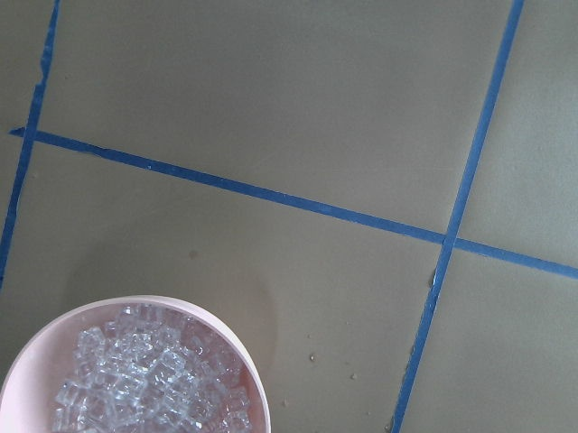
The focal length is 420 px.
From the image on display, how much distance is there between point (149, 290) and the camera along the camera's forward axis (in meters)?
0.397

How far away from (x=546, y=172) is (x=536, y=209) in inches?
1.42

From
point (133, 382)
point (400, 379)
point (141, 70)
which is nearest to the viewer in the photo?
point (133, 382)

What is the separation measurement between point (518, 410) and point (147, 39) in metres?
0.503

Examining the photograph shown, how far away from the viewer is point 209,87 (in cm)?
38.4

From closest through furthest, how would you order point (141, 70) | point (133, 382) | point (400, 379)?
1. point (133, 382)
2. point (141, 70)
3. point (400, 379)

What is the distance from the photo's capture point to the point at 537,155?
0.392m

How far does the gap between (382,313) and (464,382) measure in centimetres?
10.7

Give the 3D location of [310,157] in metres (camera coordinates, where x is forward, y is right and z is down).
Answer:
(0.390, 0.019, -0.054)

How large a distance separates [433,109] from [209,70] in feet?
0.688

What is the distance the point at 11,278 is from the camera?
395 millimetres

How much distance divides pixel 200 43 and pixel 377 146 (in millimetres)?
189

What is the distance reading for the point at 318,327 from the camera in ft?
1.318

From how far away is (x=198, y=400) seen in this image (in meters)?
0.360

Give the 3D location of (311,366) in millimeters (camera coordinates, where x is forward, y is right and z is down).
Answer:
(405, 20, 147)

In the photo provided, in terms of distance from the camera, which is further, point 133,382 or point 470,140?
point 470,140

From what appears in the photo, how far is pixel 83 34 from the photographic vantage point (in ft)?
1.244

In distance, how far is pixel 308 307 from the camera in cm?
40.0

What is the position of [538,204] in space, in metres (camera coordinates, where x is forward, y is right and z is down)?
(0.396, 0.236, -0.010)

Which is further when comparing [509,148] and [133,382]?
[509,148]

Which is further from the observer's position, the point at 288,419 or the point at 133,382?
the point at 288,419

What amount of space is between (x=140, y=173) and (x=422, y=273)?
282mm

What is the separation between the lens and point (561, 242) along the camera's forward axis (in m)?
0.399
